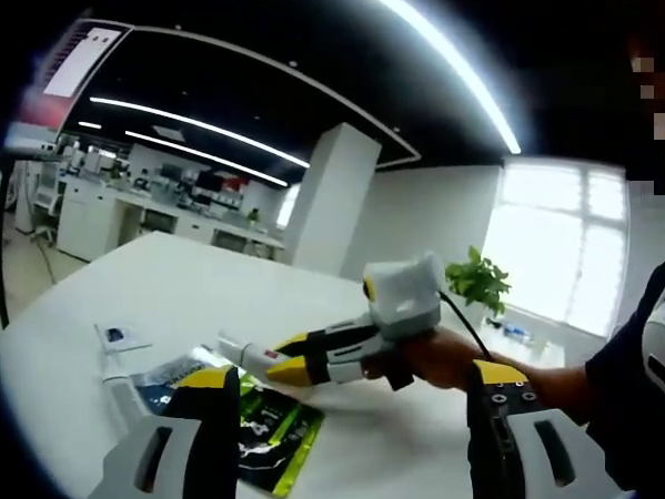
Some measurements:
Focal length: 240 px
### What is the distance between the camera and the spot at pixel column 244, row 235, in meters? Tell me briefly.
The range from the camera to the spot at pixel column 244, row 235 is 2.454m.

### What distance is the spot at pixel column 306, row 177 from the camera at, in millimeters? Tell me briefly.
The distance from the camera to the spot at pixel column 306, row 177 is 3316mm.

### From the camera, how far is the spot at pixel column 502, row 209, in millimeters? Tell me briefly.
Along the camera's viewing axis, the spot at pixel column 502, row 209 is 2232mm out.

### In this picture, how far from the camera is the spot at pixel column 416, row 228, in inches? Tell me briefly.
In this image, the depth of the spot at pixel column 416, row 228 is roughly 127.8in.

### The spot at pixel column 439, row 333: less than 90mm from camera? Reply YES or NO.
NO

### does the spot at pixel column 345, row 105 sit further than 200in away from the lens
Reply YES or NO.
NO

